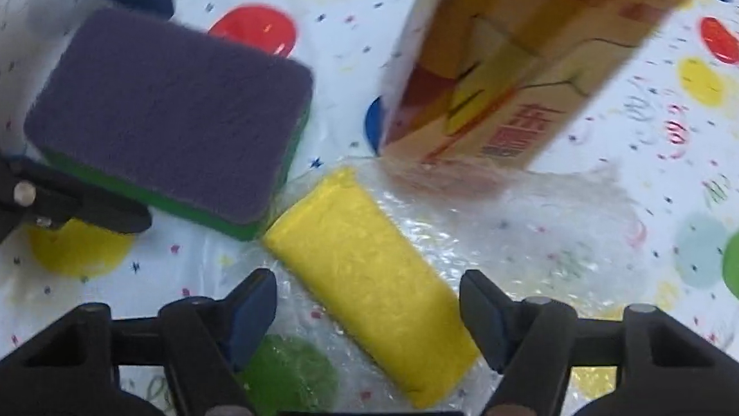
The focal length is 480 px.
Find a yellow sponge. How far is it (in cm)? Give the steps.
Pixel: (337, 241)
Edges: (301, 200), (463, 374)
Size in pixels = √((463 - 301)² + (374 - 200)²) = 238 px
Real size ≈ 8.4 cm
Distance from the camera = focal length × real size / size in pixels = 480 × 8.4 / 238 = 16.9 cm
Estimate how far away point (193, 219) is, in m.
0.162
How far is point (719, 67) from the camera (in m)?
0.270
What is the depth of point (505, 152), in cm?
15.6
